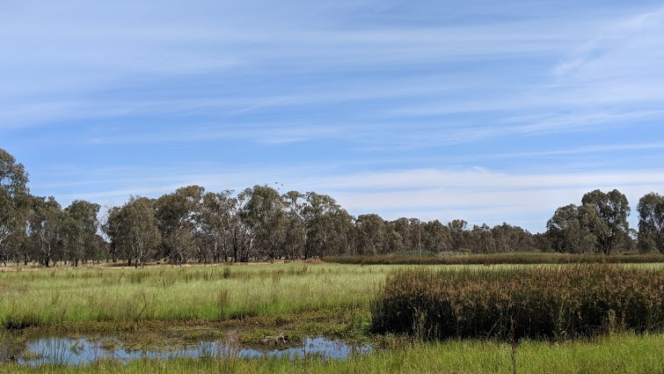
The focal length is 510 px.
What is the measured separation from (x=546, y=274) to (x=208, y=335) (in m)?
12.1

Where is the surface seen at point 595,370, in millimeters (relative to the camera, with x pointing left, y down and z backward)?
(-3950, 2740, -7644)

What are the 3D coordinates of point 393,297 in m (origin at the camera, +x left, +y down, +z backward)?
(-2.11, 3.78, -17.48)

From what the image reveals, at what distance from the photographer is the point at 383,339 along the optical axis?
15.6 meters

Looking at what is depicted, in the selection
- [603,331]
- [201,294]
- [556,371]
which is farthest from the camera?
[201,294]

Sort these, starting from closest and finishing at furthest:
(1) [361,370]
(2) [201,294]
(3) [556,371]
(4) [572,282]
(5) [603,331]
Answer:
(3) [556,371], (1) [361,370], (5) [603,331], (4) [572,282], (2) [201,294]

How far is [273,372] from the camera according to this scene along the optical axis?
996 centimetres

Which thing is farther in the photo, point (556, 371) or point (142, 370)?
point (142, 370)

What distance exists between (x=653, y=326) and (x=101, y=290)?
2198 cm

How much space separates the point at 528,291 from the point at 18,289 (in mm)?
23872

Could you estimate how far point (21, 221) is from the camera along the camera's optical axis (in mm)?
77246

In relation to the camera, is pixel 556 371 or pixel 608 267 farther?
pixel 608 267

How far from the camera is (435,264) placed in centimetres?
5958

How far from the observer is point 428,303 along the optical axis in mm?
16437

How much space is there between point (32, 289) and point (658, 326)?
88.1 feet

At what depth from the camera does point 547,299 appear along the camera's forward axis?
1486 centimetres

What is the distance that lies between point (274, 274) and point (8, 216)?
192 feet

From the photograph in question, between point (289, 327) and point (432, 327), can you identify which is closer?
point (432, 327)

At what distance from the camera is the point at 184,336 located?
16826mm

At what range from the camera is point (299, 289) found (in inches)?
990

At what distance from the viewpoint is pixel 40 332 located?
18.0 meters

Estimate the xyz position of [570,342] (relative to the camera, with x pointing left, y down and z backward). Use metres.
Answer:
(-5.40, 3.53, -11.56)

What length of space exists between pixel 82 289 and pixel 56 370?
15805 millimetres
